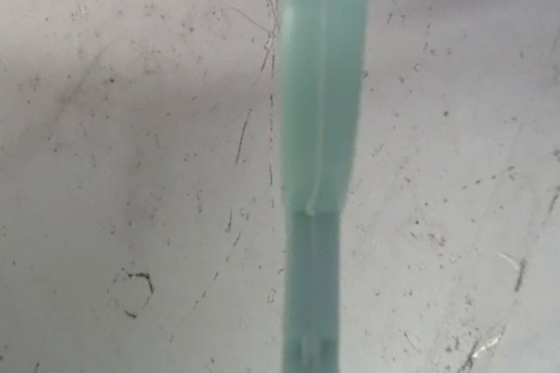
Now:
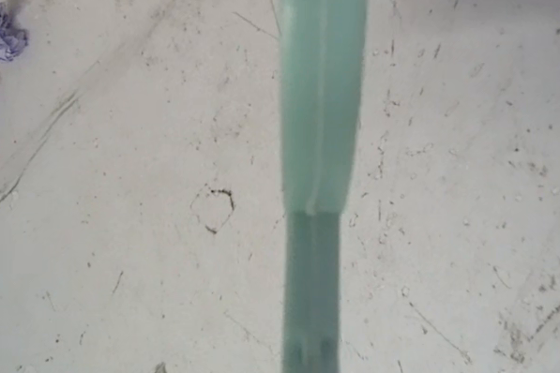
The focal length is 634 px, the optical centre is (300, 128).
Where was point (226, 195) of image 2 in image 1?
[144, 278]
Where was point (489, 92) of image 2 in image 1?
[389, 170]
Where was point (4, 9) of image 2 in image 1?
out of view
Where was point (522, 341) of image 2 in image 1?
out of view
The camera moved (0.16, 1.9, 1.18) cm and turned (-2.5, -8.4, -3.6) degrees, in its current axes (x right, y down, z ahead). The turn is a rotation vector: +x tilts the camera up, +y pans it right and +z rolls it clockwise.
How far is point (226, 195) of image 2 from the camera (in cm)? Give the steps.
Match in image 1: (144, 278)
Lens distortion: small, but non-square pixels can throw off triangulation
Depth ≈ 27.7 cm
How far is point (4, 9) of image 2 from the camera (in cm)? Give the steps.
Match in image 1: out of view, so can't triangulate
Depth ≈ 35.7 cm
